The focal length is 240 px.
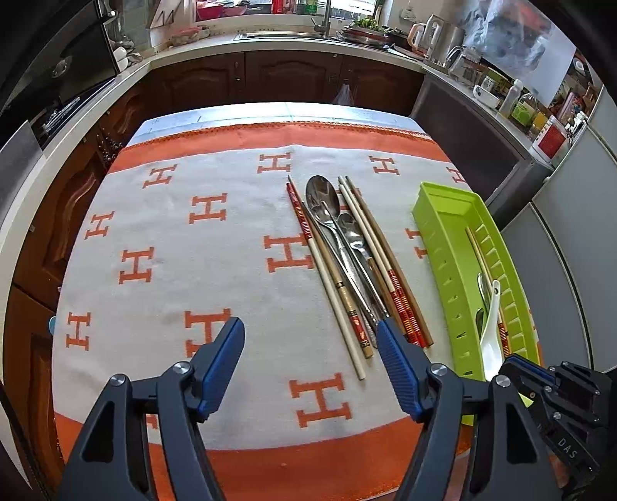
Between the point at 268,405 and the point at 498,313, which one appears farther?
the point at 498,313

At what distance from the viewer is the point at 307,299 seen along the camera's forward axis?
0.22 metres

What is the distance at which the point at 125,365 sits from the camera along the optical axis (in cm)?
16.2

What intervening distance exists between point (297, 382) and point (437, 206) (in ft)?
0.95

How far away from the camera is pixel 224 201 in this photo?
27.0cm

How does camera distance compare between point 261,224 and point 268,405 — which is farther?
point 261,224

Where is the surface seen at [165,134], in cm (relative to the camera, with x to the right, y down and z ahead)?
(-27.0, -24.3, 34.5)

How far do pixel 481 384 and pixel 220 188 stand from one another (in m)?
0.31

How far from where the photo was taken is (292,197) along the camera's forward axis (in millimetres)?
279

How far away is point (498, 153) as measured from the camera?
49.7cm

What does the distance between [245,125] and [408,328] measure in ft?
1.31

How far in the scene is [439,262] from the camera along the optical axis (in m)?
0.24

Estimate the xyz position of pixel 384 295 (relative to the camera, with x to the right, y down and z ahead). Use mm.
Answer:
(76, 33, 224)

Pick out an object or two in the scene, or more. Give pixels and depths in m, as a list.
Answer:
- cloth [174, 239]: 0.236 m

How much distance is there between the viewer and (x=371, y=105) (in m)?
0.84

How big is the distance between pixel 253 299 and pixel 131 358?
14.1 centimetres

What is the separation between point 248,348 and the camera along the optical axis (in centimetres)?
19.2

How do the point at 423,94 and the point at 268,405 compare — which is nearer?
the point at 268,405
